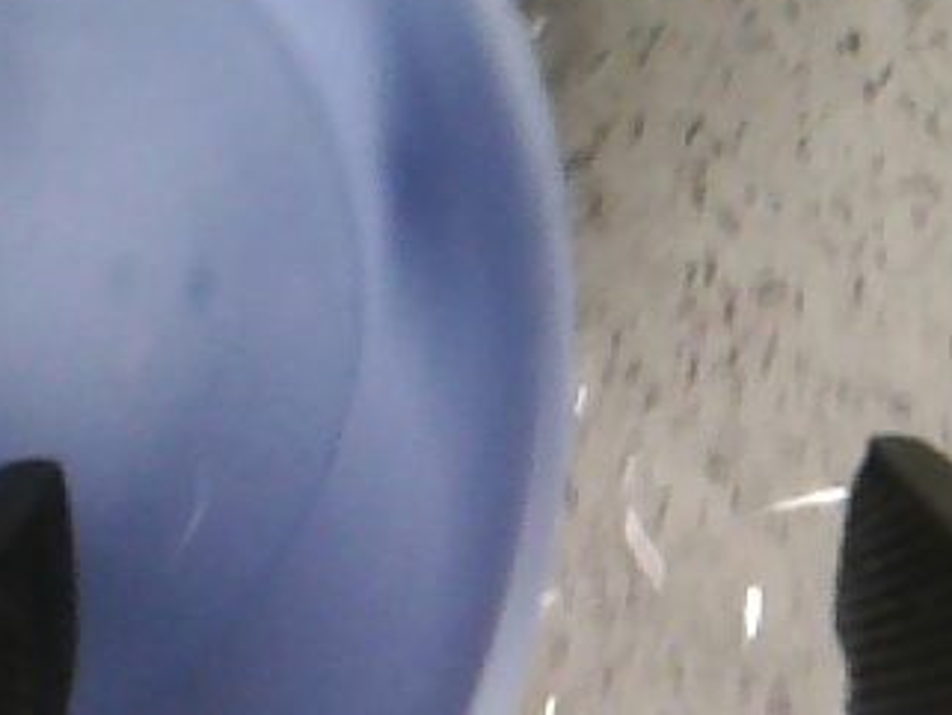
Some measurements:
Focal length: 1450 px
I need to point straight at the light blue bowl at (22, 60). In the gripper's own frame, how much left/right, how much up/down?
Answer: 2.1 inches to the left, 0.8 inches up
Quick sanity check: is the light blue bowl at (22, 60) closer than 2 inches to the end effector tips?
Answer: no
